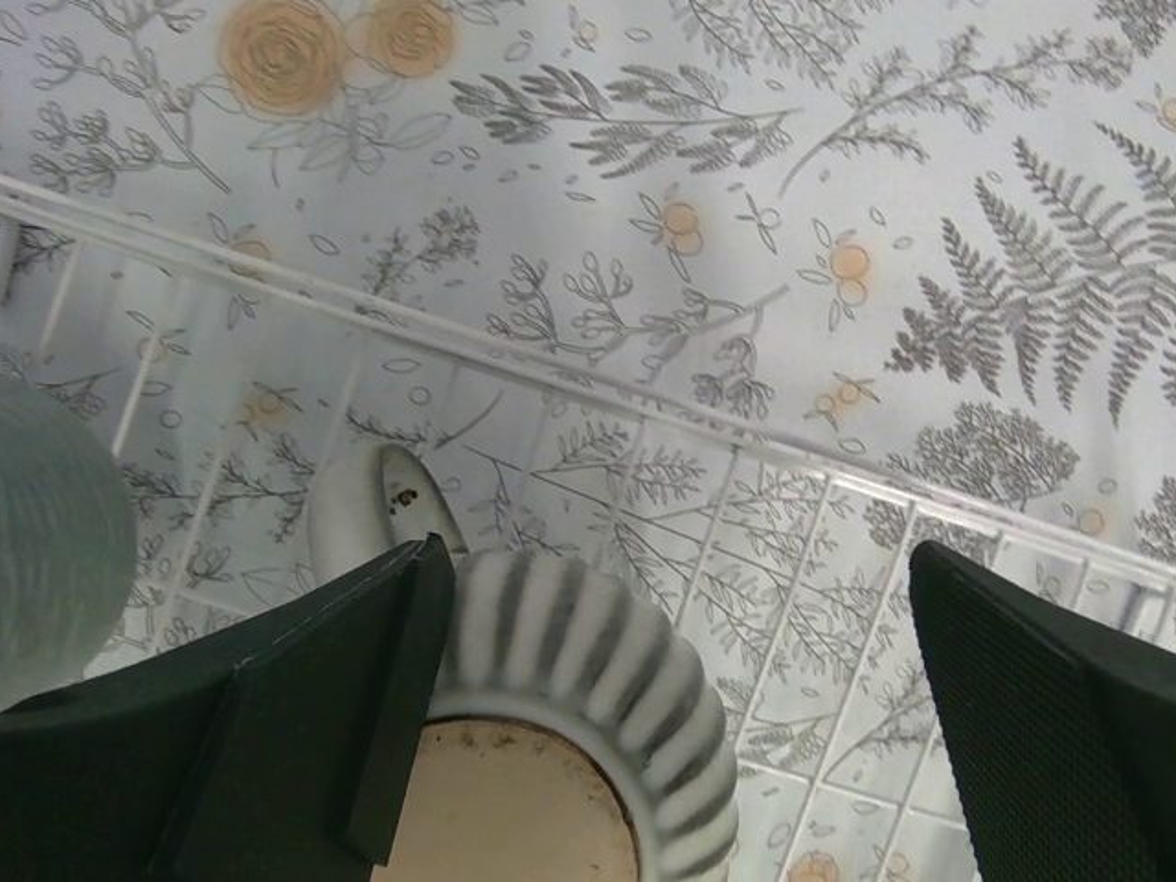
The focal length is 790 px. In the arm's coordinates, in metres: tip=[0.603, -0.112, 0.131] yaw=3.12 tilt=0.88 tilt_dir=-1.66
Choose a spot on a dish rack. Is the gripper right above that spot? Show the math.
Dish rack: pixel (859, 513)
Spot straight below the gripper: (652, 508)
Offset right in the image ≈ 0.069 m
Offset up in the image ≈ -0.002 m
Image right, in the arm's axes = (cos(yaw), sin(yaw)) = (cos(3.12), sin(3.12)) = (-1.000, 0.022)
Image up, in the arm's axes = (-sin(yaw), cos(yaw)) = (-0.022, -1.000)
Move = offset right × image right + offset up × image up = 0.069 × (-1.000, 0.022) + (-0.002) × (-0.022, -1.000) = (-0.069, 0.004) m
Target = tip + move = (0.603, -0.112) + (-0.069, 0.004) = (0.534, -0.108) m
Length of the move = √((-0.069)² + 0.004²) = 0.069 m
Lined up (within 0.02 m)? 0.069 ≥ 0.02, so no
